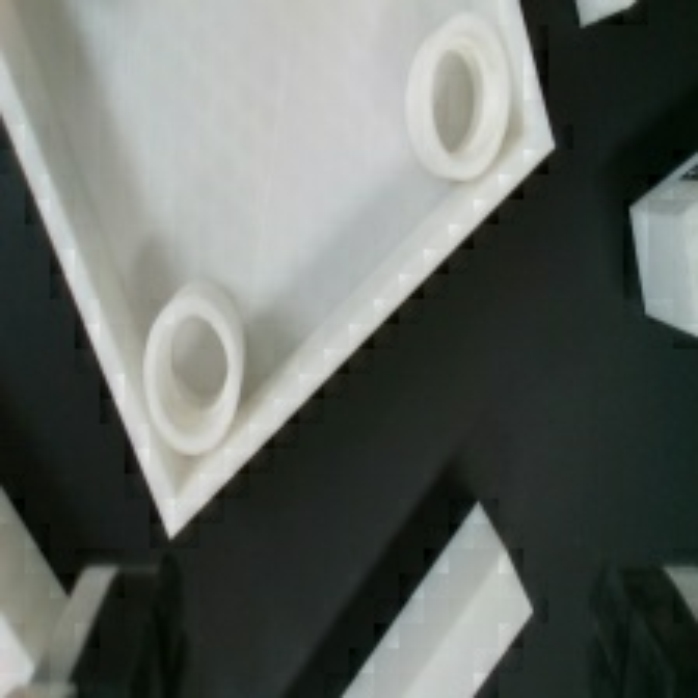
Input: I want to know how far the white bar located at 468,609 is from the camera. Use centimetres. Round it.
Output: 20 centimetres
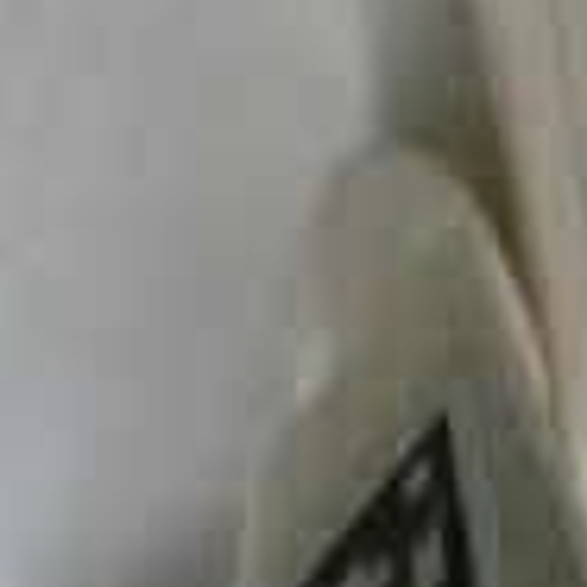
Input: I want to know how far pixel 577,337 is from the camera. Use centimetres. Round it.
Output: 12 centimetres
